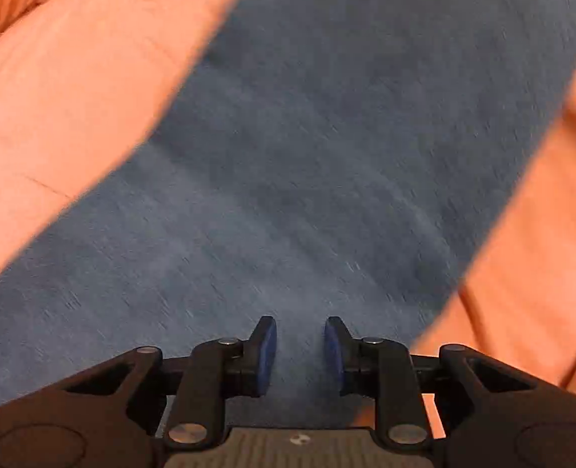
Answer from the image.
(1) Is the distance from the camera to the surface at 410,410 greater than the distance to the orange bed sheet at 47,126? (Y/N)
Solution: N.
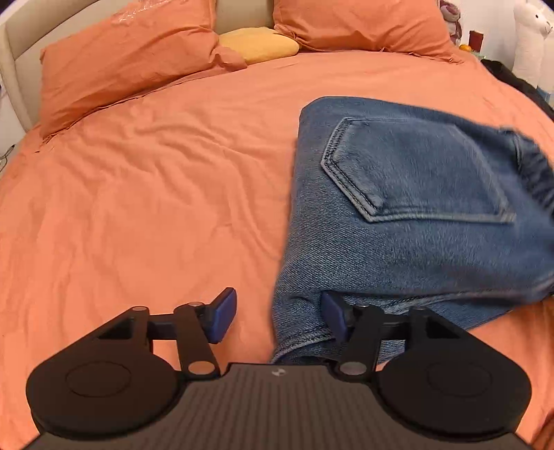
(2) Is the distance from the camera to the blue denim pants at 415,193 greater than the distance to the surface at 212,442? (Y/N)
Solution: Y.
